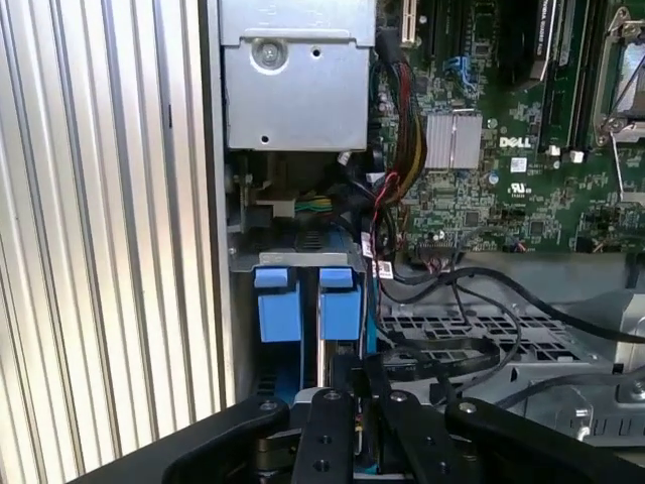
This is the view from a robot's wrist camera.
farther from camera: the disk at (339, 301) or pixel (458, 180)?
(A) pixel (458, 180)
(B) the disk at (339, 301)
(A) pixel (458, 180)
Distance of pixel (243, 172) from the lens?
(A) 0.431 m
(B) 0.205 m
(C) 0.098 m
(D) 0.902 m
(B) 0.205 m
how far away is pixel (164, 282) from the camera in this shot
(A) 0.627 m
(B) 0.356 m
(B) 0.356 m
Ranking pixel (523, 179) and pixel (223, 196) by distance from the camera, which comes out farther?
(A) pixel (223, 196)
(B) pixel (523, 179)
(B) pixel (523, 179)
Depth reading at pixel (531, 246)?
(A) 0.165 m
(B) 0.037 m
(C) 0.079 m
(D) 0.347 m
(D) 0.347 m
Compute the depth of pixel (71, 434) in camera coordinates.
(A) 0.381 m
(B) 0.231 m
(A) 0.381 m
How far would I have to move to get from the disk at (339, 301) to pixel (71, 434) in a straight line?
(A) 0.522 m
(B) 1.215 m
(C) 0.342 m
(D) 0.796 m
(C) 0.342 m
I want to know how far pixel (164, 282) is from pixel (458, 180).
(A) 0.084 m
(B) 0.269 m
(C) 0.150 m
(B) 0.269 m
